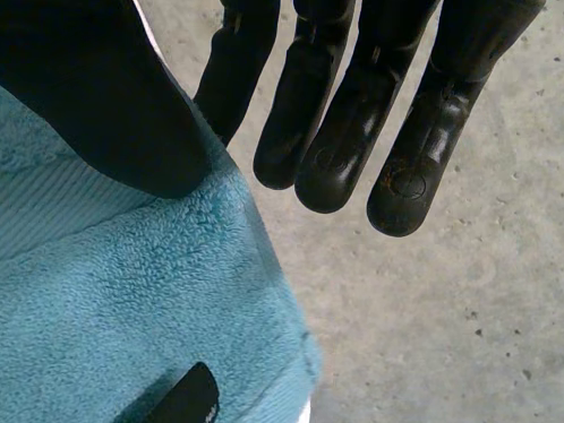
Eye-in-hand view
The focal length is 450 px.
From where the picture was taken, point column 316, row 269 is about 0.526 m away.
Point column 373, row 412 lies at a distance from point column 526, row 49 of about 0.441 m.
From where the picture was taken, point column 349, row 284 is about 0.524 m away.
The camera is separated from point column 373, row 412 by 0.554 m.
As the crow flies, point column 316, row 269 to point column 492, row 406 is 0.264 m.
